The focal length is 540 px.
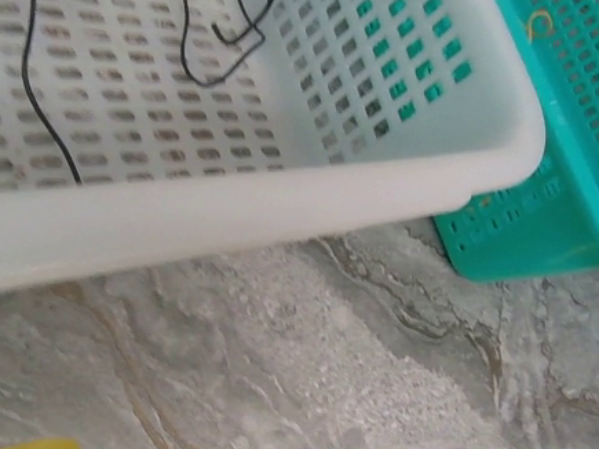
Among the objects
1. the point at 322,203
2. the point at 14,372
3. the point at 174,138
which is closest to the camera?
the point at 322,203

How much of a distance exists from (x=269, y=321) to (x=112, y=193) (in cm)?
13.3

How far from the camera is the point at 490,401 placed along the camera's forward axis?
0.266 metres

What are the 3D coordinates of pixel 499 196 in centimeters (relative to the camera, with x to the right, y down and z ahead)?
(9.2, -1.3, 24.3)

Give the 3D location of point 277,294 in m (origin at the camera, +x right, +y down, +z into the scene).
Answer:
(-0.009, 0.030, 0.234)

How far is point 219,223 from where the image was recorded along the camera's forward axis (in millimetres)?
112

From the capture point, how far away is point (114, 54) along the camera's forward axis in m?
0.237

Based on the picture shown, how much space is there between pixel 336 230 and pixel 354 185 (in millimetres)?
13

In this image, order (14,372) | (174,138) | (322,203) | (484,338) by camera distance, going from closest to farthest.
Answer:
1. (322,203)
2. (14,372)
3. (174,138)
4. (484,338)

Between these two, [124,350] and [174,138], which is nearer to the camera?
[124,350]

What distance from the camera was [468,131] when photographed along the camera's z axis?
204 mm

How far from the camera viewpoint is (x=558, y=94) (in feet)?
1.400

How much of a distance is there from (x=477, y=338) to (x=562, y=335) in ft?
0.249

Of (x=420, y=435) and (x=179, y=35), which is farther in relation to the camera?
(x=179, y=35)

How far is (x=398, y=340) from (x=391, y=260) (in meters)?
0.042

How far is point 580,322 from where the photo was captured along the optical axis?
33.0 cm

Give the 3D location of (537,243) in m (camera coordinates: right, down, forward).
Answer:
(0.105, 0.008, 0.231)

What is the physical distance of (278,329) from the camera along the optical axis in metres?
0.227

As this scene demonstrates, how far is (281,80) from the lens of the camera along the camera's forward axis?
27.2cm

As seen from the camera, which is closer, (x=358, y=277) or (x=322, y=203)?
(x=322, y=203)

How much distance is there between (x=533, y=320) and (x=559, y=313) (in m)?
0.029

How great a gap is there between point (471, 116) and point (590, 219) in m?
0.058

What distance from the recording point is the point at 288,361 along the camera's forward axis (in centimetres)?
22.3
